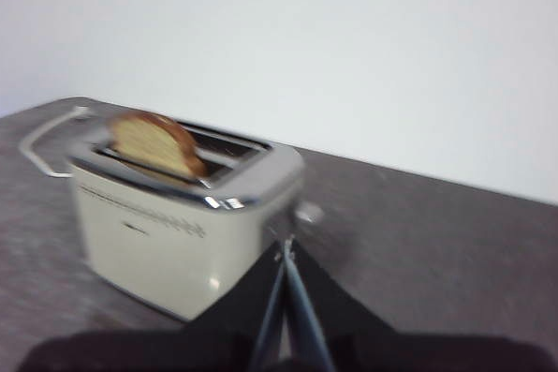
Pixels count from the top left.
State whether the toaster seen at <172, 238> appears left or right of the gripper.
Left.

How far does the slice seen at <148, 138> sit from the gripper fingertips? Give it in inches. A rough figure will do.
13 in.

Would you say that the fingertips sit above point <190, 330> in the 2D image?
Yes.

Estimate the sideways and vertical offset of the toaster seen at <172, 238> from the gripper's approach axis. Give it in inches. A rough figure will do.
Left by 4 in, down by 5 in.

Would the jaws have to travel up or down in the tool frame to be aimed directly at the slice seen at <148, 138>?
Down.

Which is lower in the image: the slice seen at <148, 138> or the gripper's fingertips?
The gripper's fingertips.

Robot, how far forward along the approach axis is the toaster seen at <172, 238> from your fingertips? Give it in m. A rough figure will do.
0.25 m.

